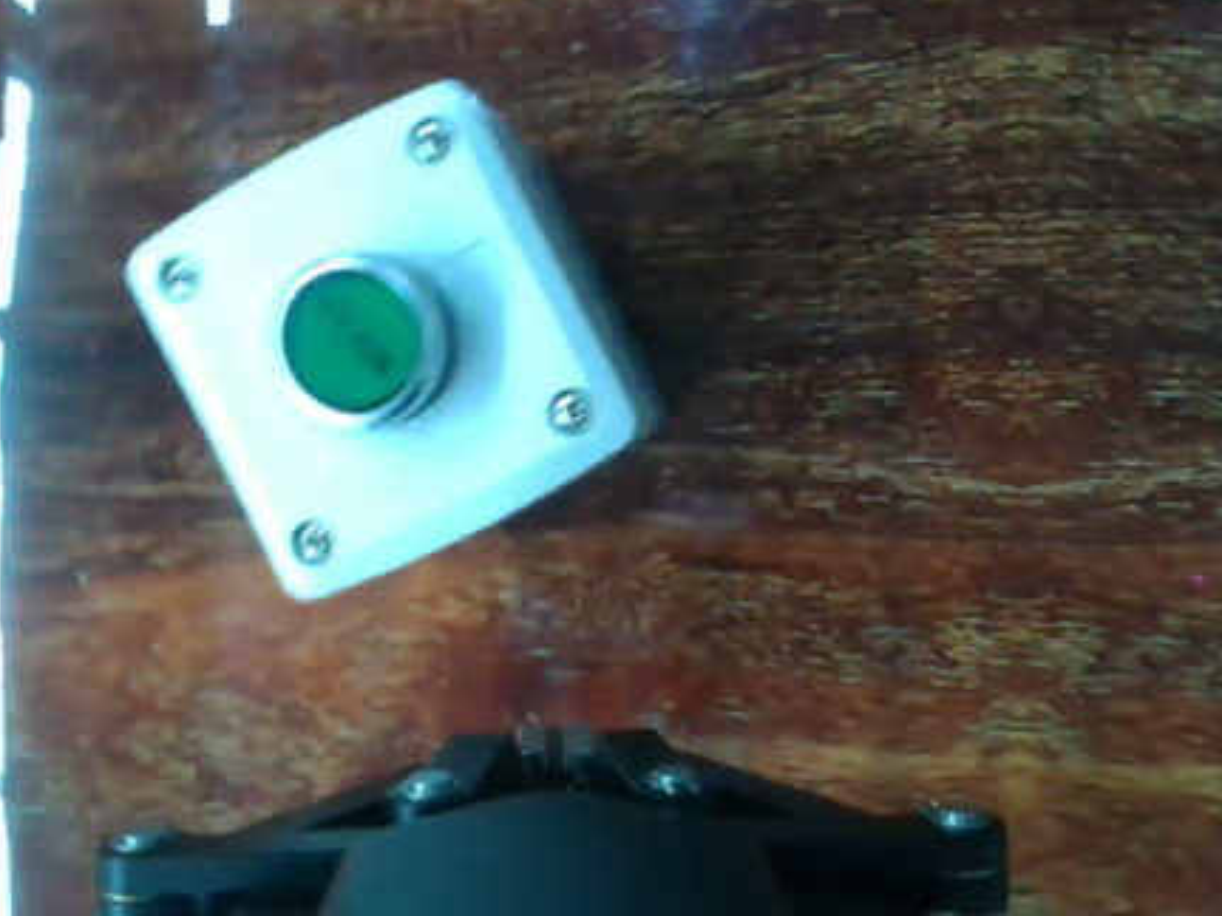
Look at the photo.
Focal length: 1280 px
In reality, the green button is 2.3cm wide.
